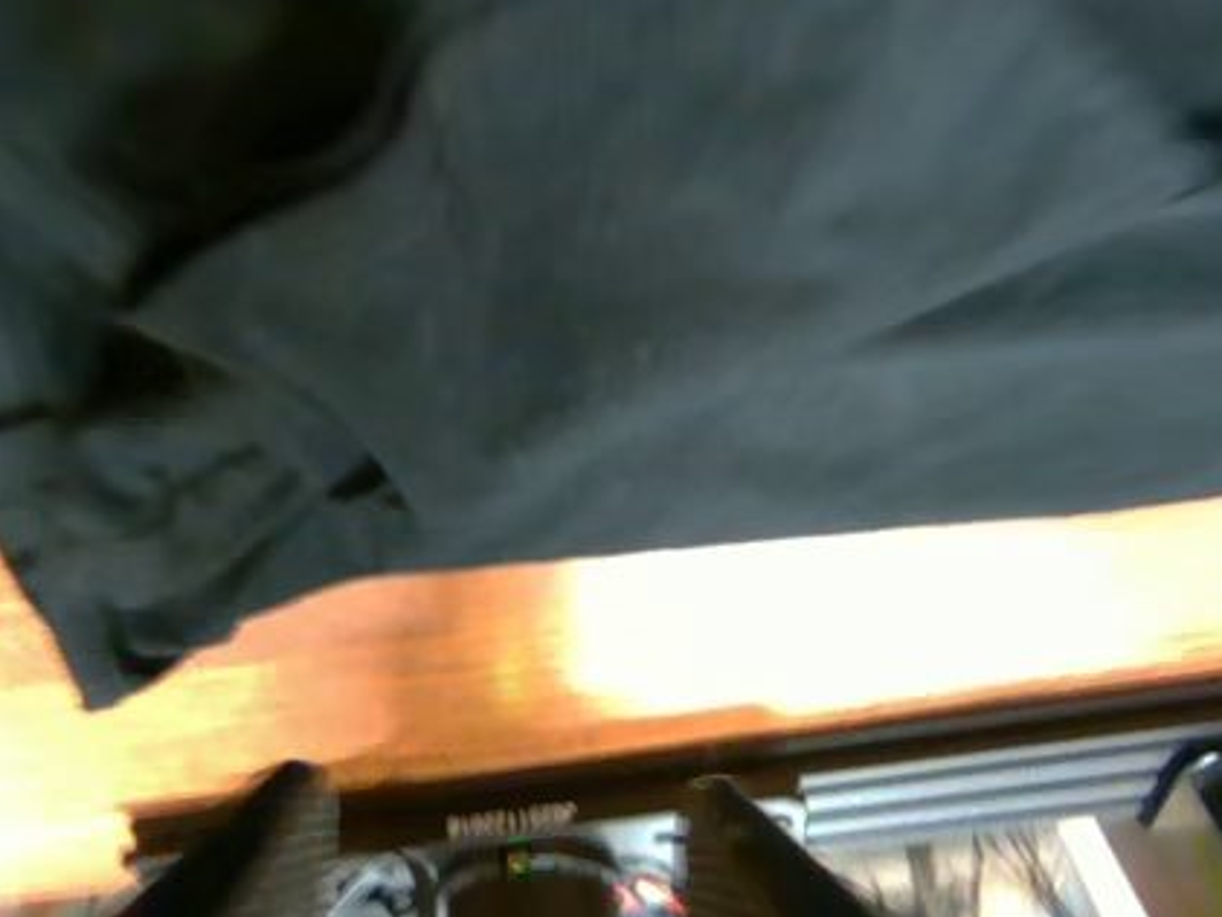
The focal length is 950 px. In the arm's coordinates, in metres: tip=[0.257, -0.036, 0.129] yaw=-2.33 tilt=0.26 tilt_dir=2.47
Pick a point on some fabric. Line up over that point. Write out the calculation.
Fabric: at (518, 256)
Going straight down, the gripper lands at: (497, 273)
Gap right in the image ≈ 0.004 m
Gap up in the image ≈ 0.002 m
Image right, in the arm's axes = (cos(yaw), sin(yaw)) = (cos(-2.33), sin(-2.33)) = (-0.688, -0.725)
Image up, in the arm's axes = (-sin(yaw), cos(yaw)) = (0.725, -0.688)
Move = gap right × image right + gap up × image up = 0.004 × (-0.688, -0.725) + 0.002 × (0.725, -0.688) = (-0.001, -0.004) m
Goal = tip + move = (0.257, -0.036) + (-0.001, -0.004) = (0.256, -0.040) m
Distance to move = √((-0.001)² + (-0.004)²) = 0.004 m
Lined up already (within 0.02 m)? 0.004 < 0.02, so yes
